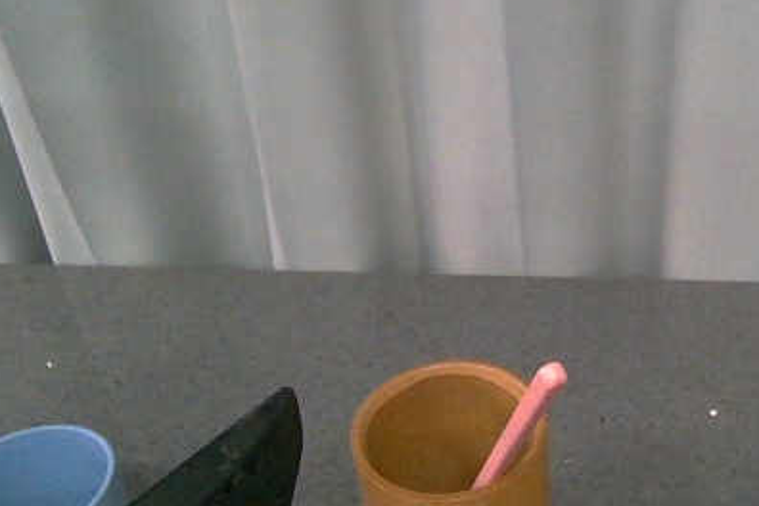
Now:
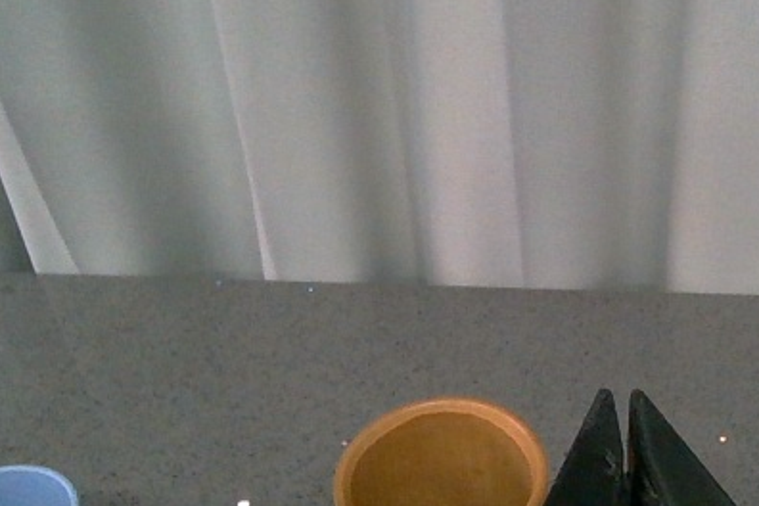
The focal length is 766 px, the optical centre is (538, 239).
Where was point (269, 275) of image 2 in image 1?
[279, 265]
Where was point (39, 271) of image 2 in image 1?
[58, 262]
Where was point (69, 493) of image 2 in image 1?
[106, 449]
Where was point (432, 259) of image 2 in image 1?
[435, 250]
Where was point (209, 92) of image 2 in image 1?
[223, 89]
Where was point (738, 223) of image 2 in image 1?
[729, 212]
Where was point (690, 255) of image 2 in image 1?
[684, 245]
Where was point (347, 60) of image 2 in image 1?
[356, 57]
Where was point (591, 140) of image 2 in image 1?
[588, 133]
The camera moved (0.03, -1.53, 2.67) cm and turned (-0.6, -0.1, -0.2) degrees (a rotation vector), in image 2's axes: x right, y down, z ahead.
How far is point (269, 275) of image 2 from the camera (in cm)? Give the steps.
In image 1: (279, 265)
Lens distortion: small
With the camera's turn undone = (279, 265) rotated by (0.6, 0.1, 0.2) degrees = (280, 256)
Parallax in y = 256 - 275 = -19 px
Pixels from centre = 256 - 239 = 17 px
Depth = (focal length × move down - pixels from centre × move ahead) / parallax = (766 × (-1.53) - 17 × 2.67) / (-19) = (-1171.98 - 45.39) / (-19) = -1217.37 / (-19) = 64.1 cm
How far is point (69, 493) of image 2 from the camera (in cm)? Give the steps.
In image 1: (106, 449)
Lens distortion: small
With the camera's turn undone = (106, 449) rotated by (0.6, 0.1, 0.2) degrees = (108, 439)
Parallax in y = 439 - 493 = -54 px
Pixels from centre = 439 - 239 = 200 px
Depth = (focal length × move down - pixels from centre × move ahead) / parallax = (766 × (-1.53) - 200 × 2.67) / (-54) = (-1171.98 - 534) / (-54) = -1705.98 / (-54) = 31.6 cm
